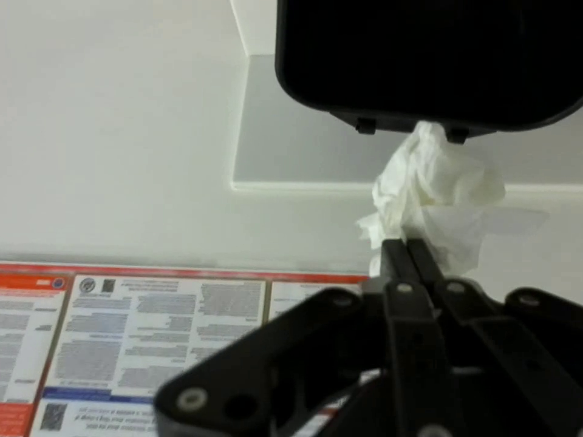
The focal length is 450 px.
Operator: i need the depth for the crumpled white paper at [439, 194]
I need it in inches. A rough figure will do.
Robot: 7 inches from the camera.
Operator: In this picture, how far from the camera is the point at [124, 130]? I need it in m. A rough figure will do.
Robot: I'd estimate 0.52 metres.
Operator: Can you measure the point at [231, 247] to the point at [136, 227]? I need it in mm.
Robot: roughly 107 millimetres
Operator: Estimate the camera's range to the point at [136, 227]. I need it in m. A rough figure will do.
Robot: Roughly 0.50 metres from the viewpoint.
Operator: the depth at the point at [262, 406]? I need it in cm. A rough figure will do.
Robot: Estimated at 9 centimetres.
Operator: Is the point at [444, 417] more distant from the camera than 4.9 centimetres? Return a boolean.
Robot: true
